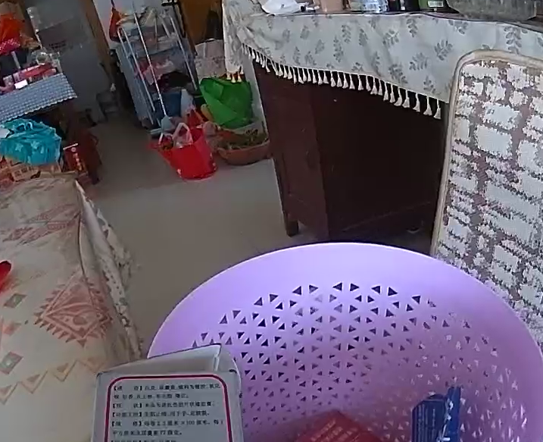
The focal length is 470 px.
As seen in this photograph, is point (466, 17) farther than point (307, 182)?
No

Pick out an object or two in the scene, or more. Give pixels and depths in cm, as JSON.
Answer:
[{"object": "purple perforated bin", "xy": [360, 311], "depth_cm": 32.7}]

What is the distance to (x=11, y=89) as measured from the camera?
2.598 meters

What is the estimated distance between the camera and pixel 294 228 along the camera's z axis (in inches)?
76.36

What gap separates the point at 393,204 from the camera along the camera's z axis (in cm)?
167.7

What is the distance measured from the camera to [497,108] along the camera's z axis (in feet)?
1.403

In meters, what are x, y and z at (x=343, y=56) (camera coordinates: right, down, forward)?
(0.195, -0.419, 1.121)

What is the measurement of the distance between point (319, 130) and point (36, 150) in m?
1.716

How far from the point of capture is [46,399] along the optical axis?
0.240 meters

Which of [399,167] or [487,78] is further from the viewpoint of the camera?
[399,167]

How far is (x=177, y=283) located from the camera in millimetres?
1758

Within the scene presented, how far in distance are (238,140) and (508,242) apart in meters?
2.605

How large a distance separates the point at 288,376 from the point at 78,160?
9.612ft

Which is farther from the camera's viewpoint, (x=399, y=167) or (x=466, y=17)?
(x=399, y=167)

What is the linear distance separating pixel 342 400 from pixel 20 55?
11.029 feet

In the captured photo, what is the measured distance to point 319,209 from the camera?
5.268 ft

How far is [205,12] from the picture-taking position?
12.134 ft

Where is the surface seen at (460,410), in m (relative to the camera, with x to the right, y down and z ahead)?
(0.137, 0.119, 0.285)
